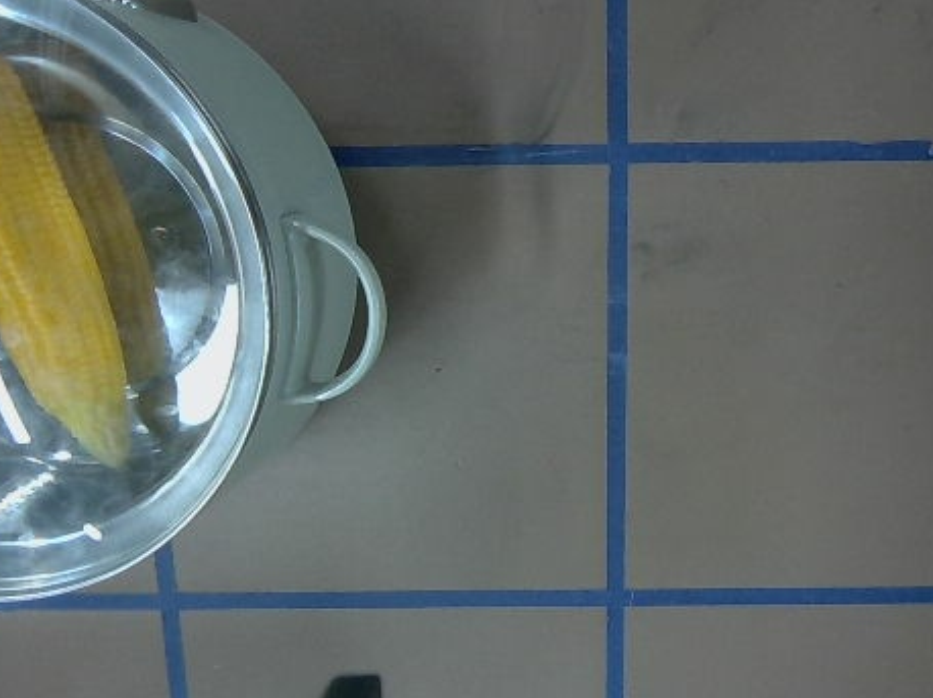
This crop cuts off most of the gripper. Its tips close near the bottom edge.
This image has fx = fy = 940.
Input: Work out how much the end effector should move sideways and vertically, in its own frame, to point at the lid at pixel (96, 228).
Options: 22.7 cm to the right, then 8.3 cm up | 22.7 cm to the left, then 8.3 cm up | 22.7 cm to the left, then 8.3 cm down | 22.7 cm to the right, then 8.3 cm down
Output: 22.7 cm to the left, then 8.3 cm up
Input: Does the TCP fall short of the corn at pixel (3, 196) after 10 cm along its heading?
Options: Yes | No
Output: Yes
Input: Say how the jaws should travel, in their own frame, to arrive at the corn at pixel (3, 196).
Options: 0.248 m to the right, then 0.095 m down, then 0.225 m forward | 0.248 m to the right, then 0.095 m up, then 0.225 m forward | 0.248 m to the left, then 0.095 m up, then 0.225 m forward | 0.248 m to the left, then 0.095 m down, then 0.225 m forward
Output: 0.248 m to the left, then 0.095 m up, then 0.225 m forward
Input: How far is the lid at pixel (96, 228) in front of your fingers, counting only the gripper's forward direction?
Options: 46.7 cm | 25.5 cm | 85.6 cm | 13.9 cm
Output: 25.5 cm
